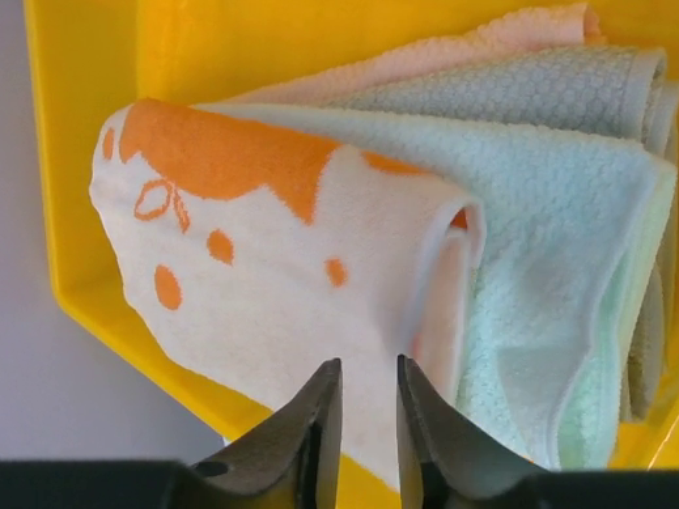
Align with the pale pink towel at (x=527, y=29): left or right?
1. right 2. left
1
How far does the TCP still need to travel forward to reach the level of the pale pink towel?
1. 17 centimeters 2. 11 centimeters
2
left/right distance from the fingertips to the yellow tray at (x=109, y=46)
1. 16 centimeters right 2. 16 centimeters left
2
if the hand moves 33 centimeters straight ahead, does it still fall short of the yellow tray
1. Yes 2. No
2
